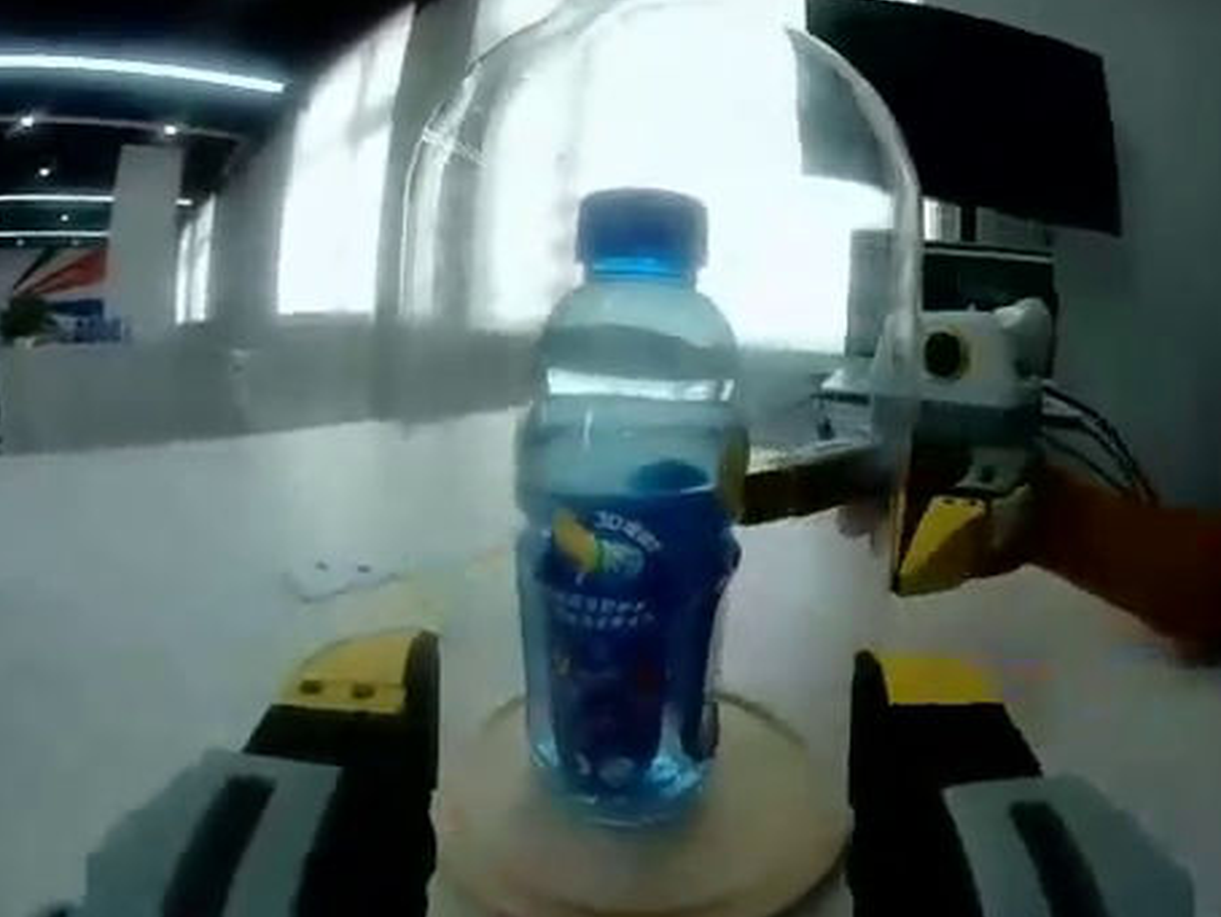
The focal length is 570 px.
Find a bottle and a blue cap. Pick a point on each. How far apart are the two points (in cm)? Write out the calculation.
Bottle: at (627, 436), depth ≈ 14.2 cm
Blue cap: at (652, 232), depth ≈ 14.8 cm
Difference in the image plane ≈ 5.4 cm
Depth difference = 14.8 − 14.2 = 0.6 cm
Total distance = √(difference in the image plane² + depth difference²) = √(5.4² + 0.6²) = 5.4 cm
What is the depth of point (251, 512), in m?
0.478
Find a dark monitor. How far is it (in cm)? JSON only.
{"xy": [999, 106], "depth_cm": 77.0}
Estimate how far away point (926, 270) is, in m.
0.935
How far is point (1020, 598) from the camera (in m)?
0.376
